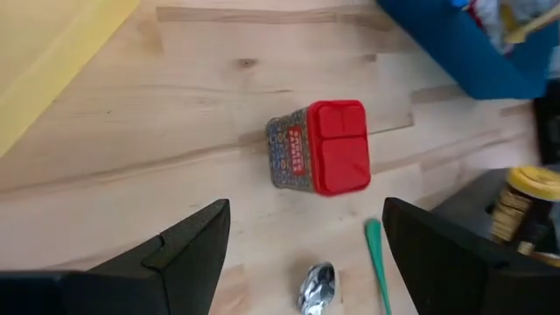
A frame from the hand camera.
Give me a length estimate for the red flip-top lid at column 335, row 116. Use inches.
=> 2.5 inches
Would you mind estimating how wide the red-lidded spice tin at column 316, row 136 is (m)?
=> 0.061 meters
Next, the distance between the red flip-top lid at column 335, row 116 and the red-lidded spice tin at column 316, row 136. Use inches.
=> 0.8 inches
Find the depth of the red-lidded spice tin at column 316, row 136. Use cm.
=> 18.9 centimeters
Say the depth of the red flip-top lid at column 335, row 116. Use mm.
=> 192 millimeters
